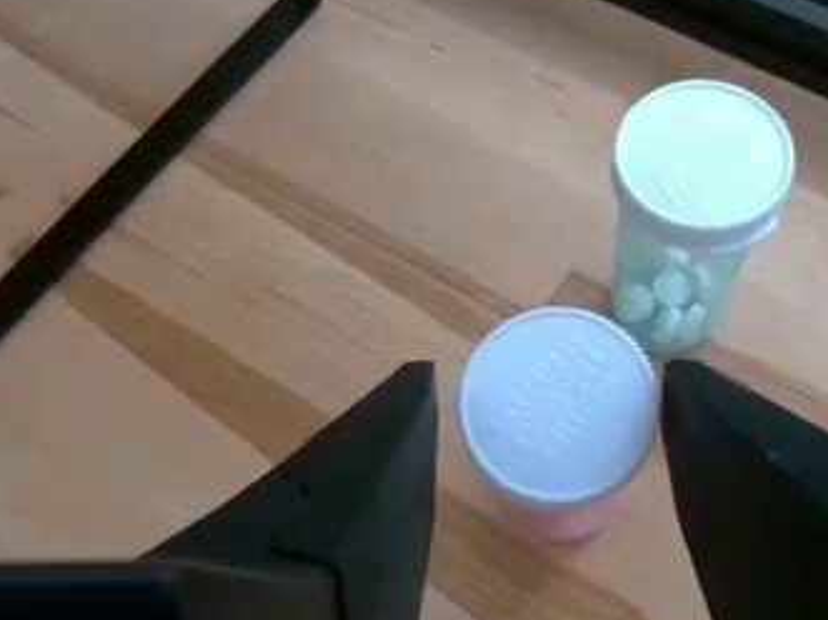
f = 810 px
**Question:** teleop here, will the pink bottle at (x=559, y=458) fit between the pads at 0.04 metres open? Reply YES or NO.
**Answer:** YES

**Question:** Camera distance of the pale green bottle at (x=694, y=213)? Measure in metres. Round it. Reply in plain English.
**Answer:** From the viewpoint of this photo, the pale green bottle at (x=694, y=213) is 0.11 metres away.

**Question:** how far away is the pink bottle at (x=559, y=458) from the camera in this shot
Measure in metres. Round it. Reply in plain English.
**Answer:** From the lens, the pink bottle at (x=559, y=458) is about 0.11 metres away.

